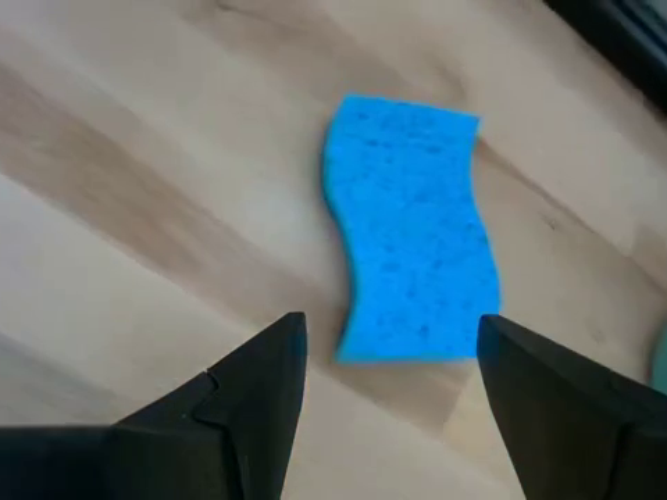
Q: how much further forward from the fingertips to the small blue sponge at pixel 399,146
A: 92mm
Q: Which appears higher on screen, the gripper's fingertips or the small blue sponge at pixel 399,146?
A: the small blue sponge at pixel 399,146
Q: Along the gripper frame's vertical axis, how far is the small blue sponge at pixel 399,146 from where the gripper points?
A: up: 34mm
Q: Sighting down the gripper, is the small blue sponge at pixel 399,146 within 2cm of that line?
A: no
